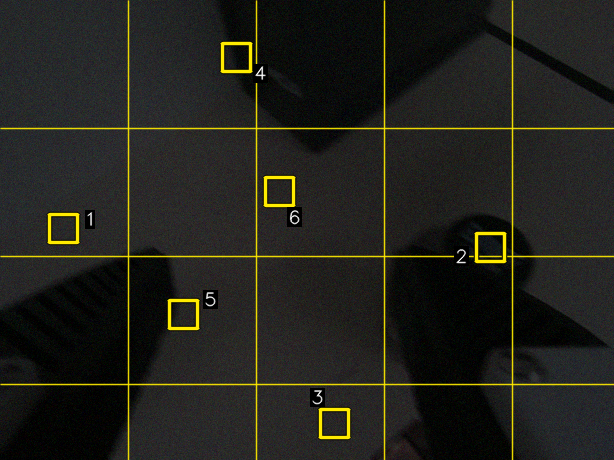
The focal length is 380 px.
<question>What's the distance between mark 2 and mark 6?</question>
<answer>approximately 242 millimetres</answer>
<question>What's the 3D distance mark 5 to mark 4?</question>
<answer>approximately 263 millimetres</answer>
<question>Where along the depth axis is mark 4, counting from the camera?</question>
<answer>approximately 388 millimetres</answer>
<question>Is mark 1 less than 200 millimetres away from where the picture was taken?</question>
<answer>no</answer>
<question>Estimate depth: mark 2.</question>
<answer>approximately 162 millimetres</answer>
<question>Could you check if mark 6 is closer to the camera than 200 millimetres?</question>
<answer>no</answer>
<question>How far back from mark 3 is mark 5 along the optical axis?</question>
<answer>approximately 44 millimetres</answer>
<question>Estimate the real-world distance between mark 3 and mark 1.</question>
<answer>approximately 314 millimetres</answer>
